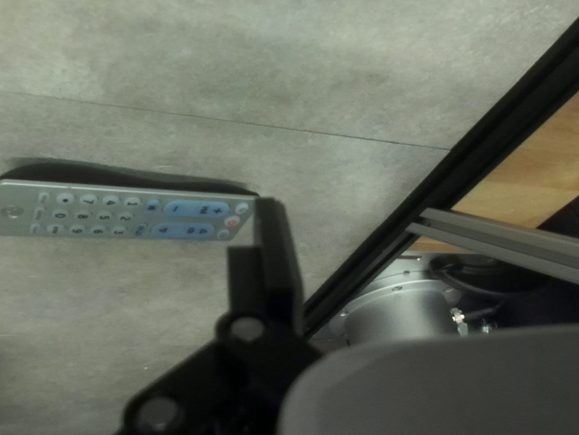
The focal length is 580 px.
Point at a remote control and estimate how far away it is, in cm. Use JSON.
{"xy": [57, 200], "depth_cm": 30.4}
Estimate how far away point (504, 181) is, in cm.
41.5
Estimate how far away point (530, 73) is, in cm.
31.9
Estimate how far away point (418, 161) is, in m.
0.37
